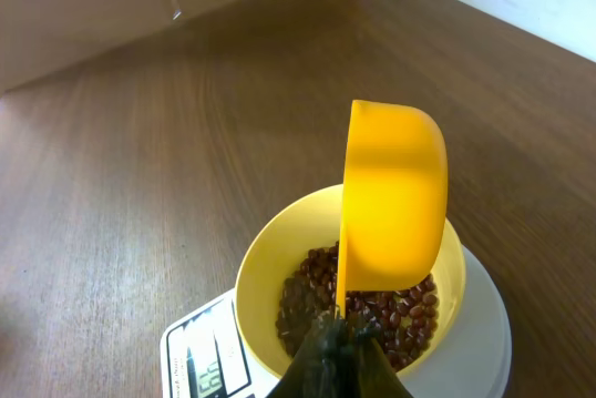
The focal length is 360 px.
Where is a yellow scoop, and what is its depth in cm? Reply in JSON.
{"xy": [393, 216], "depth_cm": 9.6}
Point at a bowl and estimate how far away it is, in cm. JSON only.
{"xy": [301, 228], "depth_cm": 22.9}
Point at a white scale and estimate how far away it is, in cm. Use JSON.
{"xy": [211, 370], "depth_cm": 23.2}
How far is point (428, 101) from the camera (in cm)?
40.1
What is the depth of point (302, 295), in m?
0.217
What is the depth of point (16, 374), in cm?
28.4
